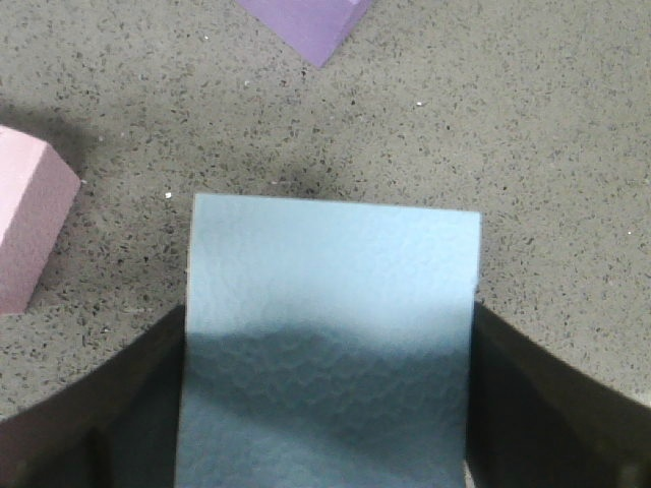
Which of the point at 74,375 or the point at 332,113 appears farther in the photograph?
the point at 332,113

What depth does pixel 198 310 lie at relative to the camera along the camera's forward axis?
0.099m

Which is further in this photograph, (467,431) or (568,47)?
(568,47)

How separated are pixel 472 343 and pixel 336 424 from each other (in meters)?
0.031

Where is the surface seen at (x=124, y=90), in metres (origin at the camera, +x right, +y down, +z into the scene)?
(-0.092, -0.060, 0.230)

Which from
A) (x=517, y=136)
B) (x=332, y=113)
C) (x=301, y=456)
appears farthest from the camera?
(x=517, y=136)

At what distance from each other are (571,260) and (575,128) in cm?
7.9

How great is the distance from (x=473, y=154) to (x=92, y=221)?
19.5cm

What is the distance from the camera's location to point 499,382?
0.089 m

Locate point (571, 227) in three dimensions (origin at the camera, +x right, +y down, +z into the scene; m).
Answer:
(0.139, 0.003, 0.285)

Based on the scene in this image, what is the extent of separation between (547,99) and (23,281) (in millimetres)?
281

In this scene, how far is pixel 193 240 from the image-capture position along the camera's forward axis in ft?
0.326

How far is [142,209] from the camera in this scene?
8.82 inches

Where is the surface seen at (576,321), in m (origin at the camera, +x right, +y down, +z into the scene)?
(0.137, 0.055, 0.277)

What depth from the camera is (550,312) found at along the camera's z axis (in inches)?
10.76

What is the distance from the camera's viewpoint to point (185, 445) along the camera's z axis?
9.7 cm

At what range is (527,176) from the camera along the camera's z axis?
28.2 cm

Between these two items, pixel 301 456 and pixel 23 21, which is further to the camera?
pixel 23 21

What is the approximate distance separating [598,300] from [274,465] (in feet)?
0.810

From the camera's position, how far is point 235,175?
0.780 ft

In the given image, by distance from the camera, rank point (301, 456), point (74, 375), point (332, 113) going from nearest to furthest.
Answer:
point (301, 456) → point (74, 375) → point (332, 113)

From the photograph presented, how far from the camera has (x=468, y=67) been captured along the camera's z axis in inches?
11.12

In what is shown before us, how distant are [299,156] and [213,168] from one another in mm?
43
